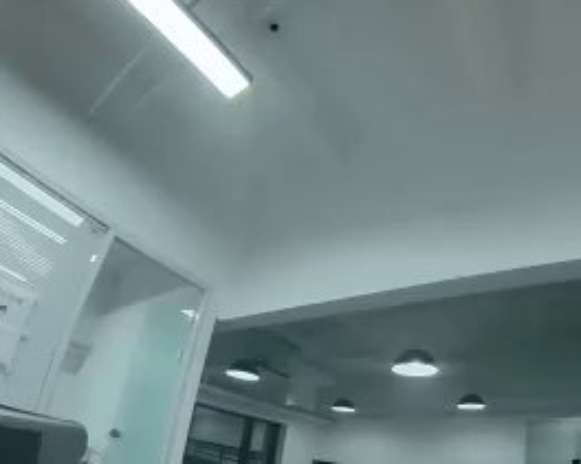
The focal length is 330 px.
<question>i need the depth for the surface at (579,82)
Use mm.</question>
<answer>1732 mm</answer>
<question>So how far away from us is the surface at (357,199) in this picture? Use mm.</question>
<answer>2408 mm</answer>
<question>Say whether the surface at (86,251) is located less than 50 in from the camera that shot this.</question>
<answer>no</answer>
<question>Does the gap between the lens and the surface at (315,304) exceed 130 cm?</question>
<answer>yes</answer>
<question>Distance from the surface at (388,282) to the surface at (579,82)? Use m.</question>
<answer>1.96 m</answer>
